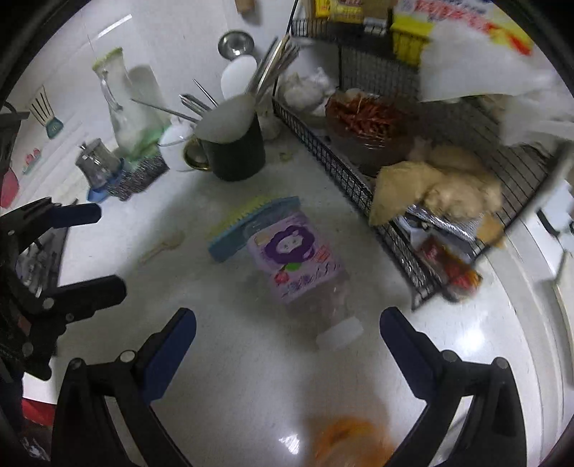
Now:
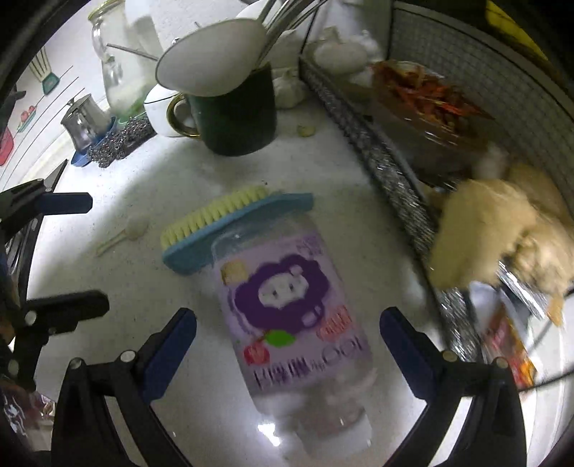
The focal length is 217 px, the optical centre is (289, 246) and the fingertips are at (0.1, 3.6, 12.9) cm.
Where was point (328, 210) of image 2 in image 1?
[310, 206]
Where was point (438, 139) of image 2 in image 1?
[375, 146]
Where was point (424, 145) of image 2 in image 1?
[365, 152]
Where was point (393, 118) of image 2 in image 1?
[342, 139]
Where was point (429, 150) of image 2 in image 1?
[370, 154]
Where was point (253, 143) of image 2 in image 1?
[251, 169]
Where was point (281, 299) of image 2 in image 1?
[290, 248]
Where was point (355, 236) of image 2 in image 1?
[330, 218]
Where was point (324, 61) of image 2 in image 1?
[291, 101]
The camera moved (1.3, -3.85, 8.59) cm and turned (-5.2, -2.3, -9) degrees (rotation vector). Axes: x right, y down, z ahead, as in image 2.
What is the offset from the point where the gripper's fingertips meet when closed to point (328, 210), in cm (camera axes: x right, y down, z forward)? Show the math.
Same point in image 1: (310, 206)
Lens distortion: small
Corrected for the turn = (310, 206) rotated by (5.2, 2.3, 9) degrees = (327, 190)
Parallax in y = 190 - 210 = -20 px
Pixels from centre = 190 - 246 = -56 px
Depth = (focal length * move down - pixels from centre * move ahead) / parallax = (217 * (-3.85) - (-56) * 8.59) / (-20) = (-835.45 - (-481.04)) / (-20) = -354.41 / (-20) = 17.7 cm
Right of the camera = (x - centre x) * depth / focal length = (328 - 289) * 17.7 / 217 = 3.2 cm
Down from the camera = (y - centre y) * depth / focal length = (210 - 246) * 17.7 / 217 = -2.9 cm
From the fingertips = (right, down, depth) - fingertips = (3.2, -2.9, 17.7) - (0.1, 3.6, 12.9) = (3.1, -6.5, 4.8) cm
Would the fingertips close on that exact spot? no
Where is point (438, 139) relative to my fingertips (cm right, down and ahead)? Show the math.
Same point in image 1: (375, 146)
Lens distortion: too large to triangulate
Estimated depth: about 13.0 cm
Right of the camera: about 12.2 cm
Down from the camera: about -8.7 cm
From the fingertips = (right, down, depth) - fingertips = (12.2, -8.7, 13.0) - (0.1, 3.6, 12.9) = (12.1, -12.3, 0.1) cm
Would the fingertips close on that exact spot? no
